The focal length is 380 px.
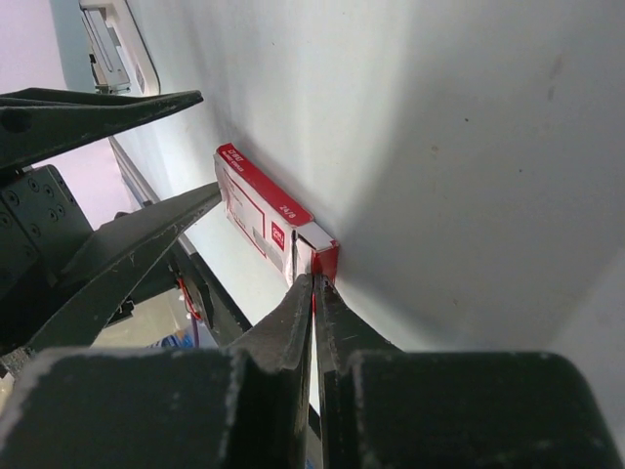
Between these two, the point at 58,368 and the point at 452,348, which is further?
the point at 452,348

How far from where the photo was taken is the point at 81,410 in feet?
0.102

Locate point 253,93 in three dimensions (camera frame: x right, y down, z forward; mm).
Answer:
(-25, -56, 149)

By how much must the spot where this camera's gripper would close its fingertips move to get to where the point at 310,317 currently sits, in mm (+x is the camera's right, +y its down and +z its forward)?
(-1, 4, -48)

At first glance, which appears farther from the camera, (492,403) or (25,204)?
(25,204)

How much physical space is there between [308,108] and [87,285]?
103mm

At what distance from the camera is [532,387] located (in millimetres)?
32

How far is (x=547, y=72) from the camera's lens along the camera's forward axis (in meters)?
0.061

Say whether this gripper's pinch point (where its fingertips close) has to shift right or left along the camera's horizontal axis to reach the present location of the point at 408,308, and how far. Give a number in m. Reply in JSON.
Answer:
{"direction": "right", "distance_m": 0.029}

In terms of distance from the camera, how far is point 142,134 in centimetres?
38.9

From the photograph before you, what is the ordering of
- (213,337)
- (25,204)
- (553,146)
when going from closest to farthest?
1. (553,146)
2. (25,204)
3. (213,337)

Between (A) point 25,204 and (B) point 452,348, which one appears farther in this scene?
(A) point 25,204

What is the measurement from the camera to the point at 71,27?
238 mm

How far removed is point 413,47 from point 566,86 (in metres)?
0.032

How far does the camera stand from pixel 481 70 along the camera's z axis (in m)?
0.070

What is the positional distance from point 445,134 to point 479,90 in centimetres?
1.2

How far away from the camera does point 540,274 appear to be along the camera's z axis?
75 mm

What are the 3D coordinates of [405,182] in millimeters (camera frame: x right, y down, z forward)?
(22, -14, 97)

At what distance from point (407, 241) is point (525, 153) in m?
0.041

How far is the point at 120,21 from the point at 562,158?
0.940 ft

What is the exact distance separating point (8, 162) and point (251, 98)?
0.084m

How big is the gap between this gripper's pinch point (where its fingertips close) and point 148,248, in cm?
7.3

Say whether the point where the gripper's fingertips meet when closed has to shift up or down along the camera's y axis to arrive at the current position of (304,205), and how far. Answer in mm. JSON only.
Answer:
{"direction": "up", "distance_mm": 29}

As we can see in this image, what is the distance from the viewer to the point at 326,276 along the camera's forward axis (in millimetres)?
136

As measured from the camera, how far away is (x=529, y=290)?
0.256ft

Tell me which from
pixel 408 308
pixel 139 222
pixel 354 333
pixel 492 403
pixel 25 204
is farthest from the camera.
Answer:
pixel 139 222

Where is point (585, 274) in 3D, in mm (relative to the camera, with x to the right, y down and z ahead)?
(48, 7, 67)
